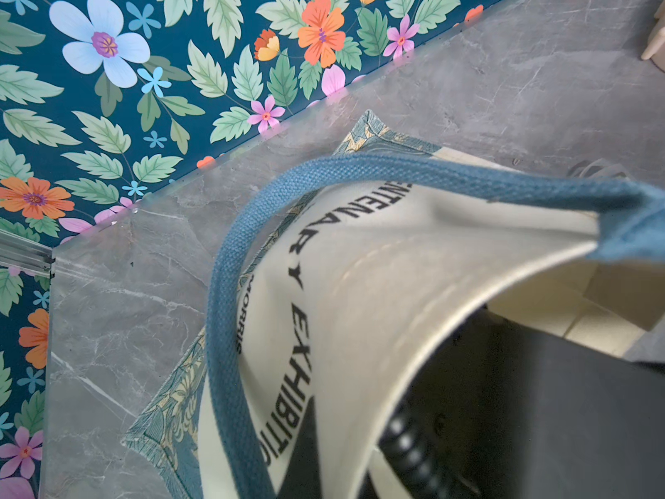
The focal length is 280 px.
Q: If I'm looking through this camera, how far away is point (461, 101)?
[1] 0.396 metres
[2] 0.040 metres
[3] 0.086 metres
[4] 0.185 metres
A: 1
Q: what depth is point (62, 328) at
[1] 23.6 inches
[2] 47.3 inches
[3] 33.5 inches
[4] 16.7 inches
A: 4
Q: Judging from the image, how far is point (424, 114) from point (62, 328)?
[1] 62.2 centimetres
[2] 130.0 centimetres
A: 1
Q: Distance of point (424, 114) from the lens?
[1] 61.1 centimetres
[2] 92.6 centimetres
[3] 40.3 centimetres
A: 3
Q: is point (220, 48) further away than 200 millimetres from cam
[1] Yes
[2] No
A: 1
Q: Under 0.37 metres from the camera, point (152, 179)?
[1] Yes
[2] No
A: 2
